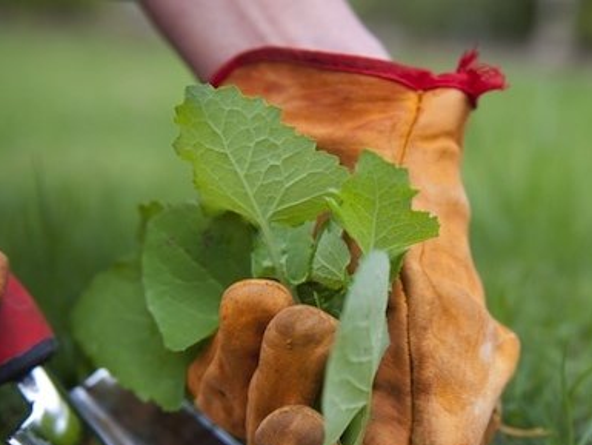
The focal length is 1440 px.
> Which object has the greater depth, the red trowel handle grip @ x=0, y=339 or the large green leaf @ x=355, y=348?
the red trowel handle grip
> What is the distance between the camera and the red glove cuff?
22.7 inches
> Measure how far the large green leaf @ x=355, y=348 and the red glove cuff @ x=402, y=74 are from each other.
5.7 inches
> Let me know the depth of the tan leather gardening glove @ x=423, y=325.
21.4 inches
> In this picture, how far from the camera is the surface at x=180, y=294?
22.5 inches
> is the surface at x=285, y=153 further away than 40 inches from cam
no
